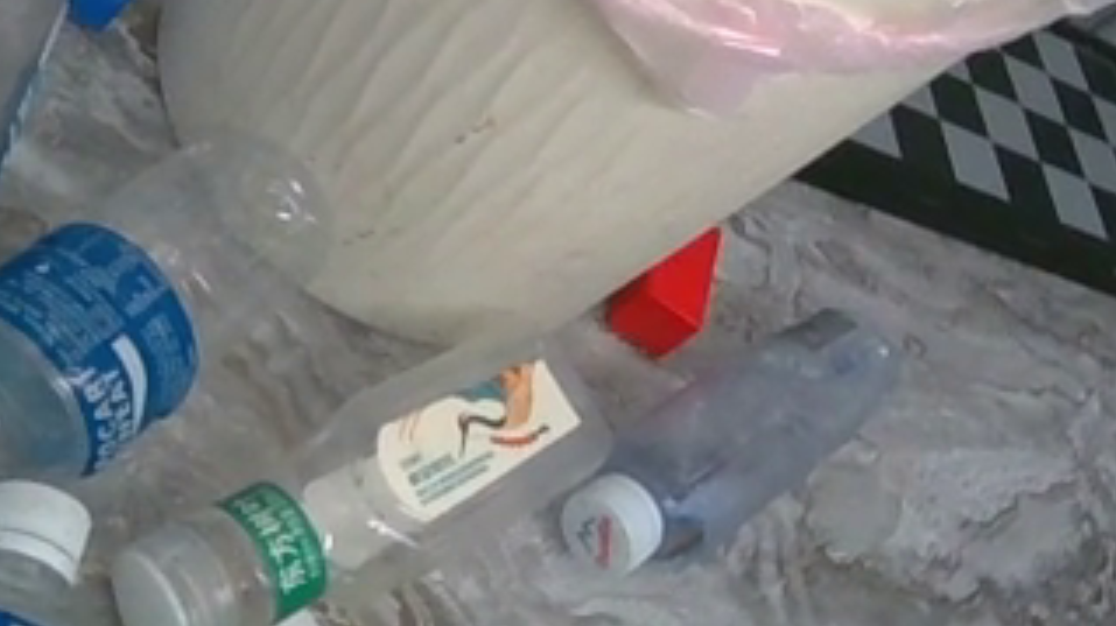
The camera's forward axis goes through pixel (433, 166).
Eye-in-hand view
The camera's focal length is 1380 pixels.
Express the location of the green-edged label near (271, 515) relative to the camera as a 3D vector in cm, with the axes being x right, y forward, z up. [-4.6, 39.3, -10.0]
